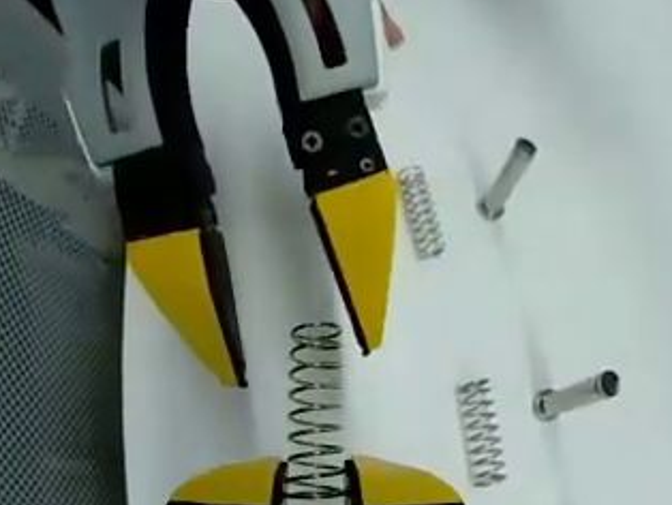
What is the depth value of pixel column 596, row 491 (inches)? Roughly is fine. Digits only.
7
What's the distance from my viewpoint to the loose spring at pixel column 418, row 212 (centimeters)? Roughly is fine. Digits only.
25
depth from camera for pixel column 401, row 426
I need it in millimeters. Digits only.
199
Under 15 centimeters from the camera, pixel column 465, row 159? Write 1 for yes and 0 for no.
0
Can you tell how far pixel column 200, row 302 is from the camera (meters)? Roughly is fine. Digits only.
0.11
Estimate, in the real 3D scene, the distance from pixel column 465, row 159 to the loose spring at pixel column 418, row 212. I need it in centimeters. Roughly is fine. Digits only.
6
